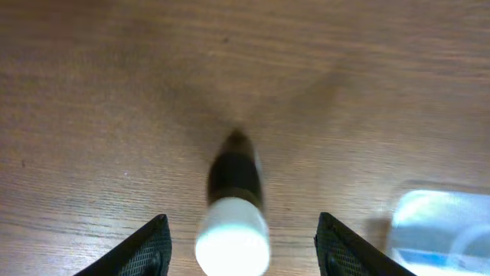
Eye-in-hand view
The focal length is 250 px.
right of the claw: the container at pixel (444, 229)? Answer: Yes
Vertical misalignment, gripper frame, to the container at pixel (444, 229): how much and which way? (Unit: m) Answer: Down 0.097 m
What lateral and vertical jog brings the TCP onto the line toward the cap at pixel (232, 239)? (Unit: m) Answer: Left 0.004 m, down 0.006 m
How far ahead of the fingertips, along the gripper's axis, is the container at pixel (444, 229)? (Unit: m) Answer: 0.091 m
